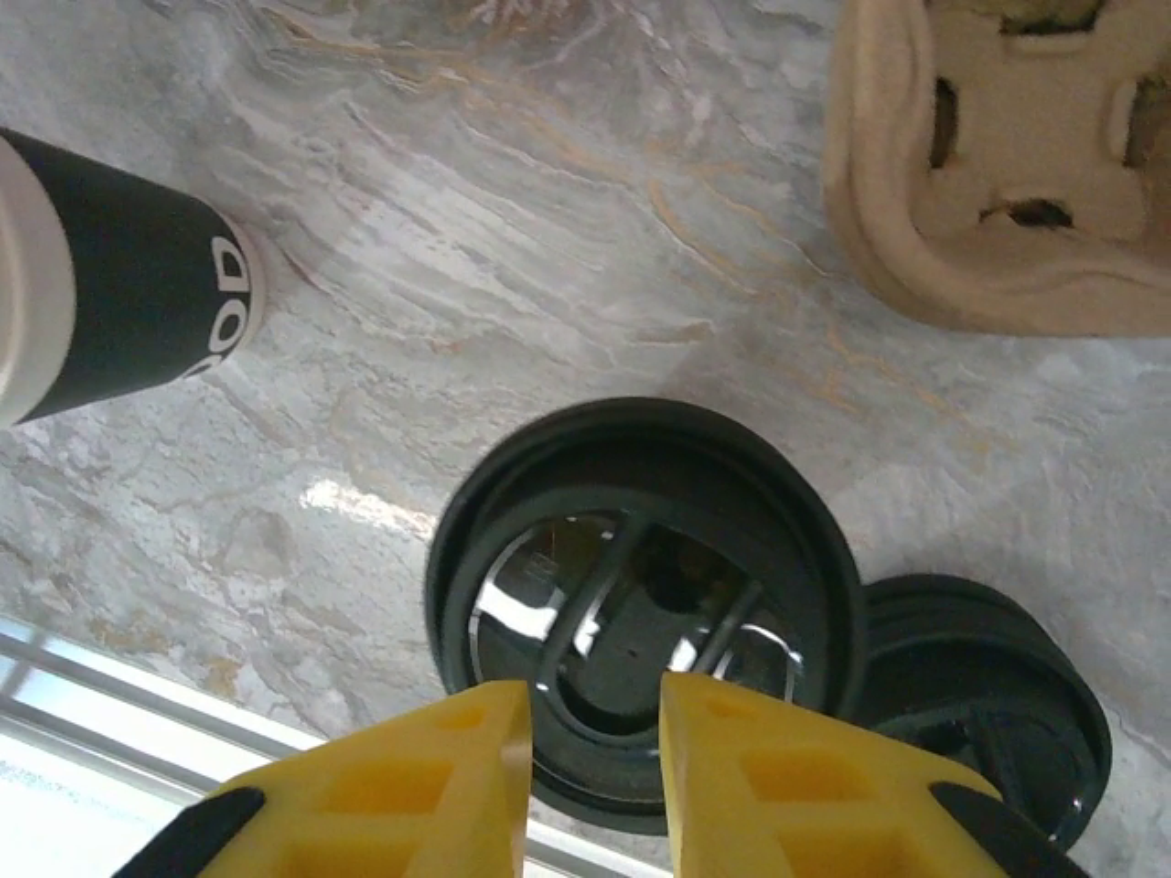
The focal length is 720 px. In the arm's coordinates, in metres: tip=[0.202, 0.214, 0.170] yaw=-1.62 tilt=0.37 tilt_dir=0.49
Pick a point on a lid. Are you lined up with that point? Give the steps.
Lid: pixel (635, 540)
Going straight down, the gripper lands at: (631, 616)
Error right in the picture ≈ 0.001 m
Error up in the picture ≈ 0.014 m
Picture right, in the arm's axes = (cos(yaw), sin(yaw)) = (cos(-1.62), sin(-1.62)) = (-0.049, -0.999)
Picture up, in the arm's axes = (-sin(yaw), cos(yaw)) = (0.999, -0.049)
Move = error right * picture right + error up * picture up = 0.001 * (-0.049, -0.999) + 0.014 * (0.999, -0.049) = (0.014, -0.002) m
Target = tip + move = (0.202, 0.214) + (0.014, -0.002) = (0.216, 0.212) m
Distance to move = sqrt(0.014^2 + (-0.002)^2) = 0.014 m
Lined up (within 0.02 m)? 0.014 < 0.02, so yes
